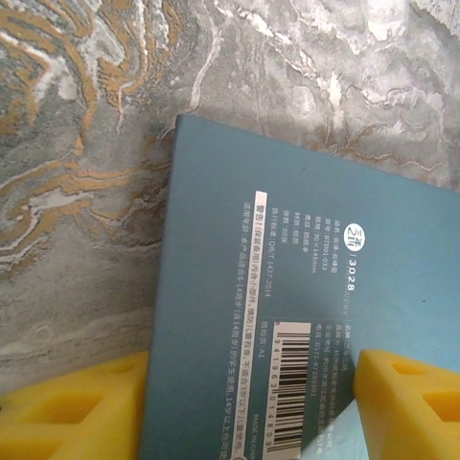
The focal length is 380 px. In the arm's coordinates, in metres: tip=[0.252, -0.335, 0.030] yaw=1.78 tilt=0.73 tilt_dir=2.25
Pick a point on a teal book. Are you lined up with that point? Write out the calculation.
Teal book: pixel (330, 269)
Spot straight below the gripper: (262, 372)
Gap right in the image ≈ 0.014 m
Gap up in the image ≈ 0.026 m
Image right, in the arm's axes = (cos(yaw), sin(yaw)) = (cos(1.78), sin(1.78)) = (-0.208, 0.978)
Image up, in the arm's axes = (-sin(yaw), cos(yaw)) = (-0.978, -0.208)
Move = gap right × image right + gap up × image up = 0.014 × (-0.208, 0.978) + 0.026 × (-0.978, -0.208) = (-0.028, 0.008) m
Target = tip + move = (0.252, -0.335) + (-0.028, 0.008) = (0.224, -0.327) m
Distance to move = √((-0.028)² + 0.008²) = 0.029 m
Lined up (within 0.02 m)? 0.029 ≥ 0.02, so no
